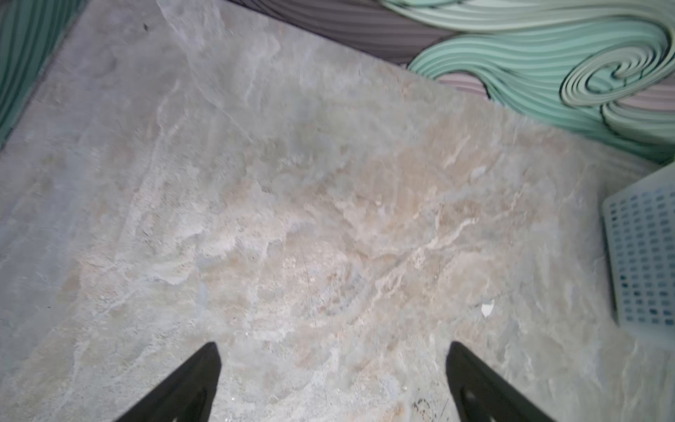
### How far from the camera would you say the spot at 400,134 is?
33.6 centimetres.

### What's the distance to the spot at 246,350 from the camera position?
23.8 centimetres.

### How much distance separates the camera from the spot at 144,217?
24.4 centimetres.

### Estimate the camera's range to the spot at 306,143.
30.1 centimetres.

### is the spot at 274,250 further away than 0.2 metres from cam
Yes.

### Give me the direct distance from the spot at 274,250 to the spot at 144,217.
13.5 centimetres.

